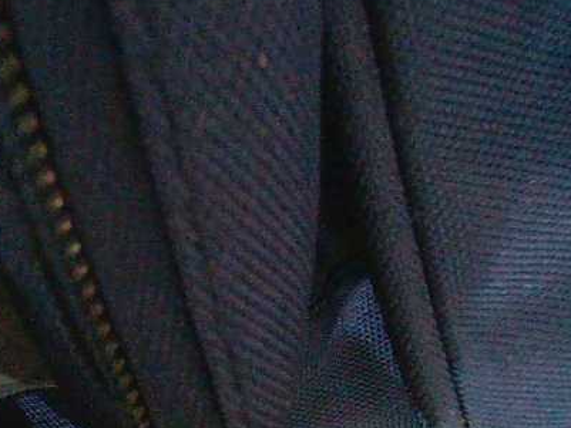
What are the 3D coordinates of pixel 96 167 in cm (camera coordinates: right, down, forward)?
(-1.8, -0.4, 5.2)

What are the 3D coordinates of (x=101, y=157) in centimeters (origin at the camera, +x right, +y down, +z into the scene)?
(-1.7, -0.5, 5.2)

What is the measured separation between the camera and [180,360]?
0.058m

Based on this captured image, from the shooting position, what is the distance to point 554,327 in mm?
90

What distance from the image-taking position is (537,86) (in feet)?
0.262

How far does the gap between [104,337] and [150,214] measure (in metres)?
0.014

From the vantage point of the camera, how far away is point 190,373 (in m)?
0.059

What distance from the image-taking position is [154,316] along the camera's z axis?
0.057m

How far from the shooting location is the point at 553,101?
8.1 cm

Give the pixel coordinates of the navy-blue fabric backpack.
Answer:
(201, 194)

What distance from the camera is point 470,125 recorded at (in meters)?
0.076

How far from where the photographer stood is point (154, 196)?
0.054m
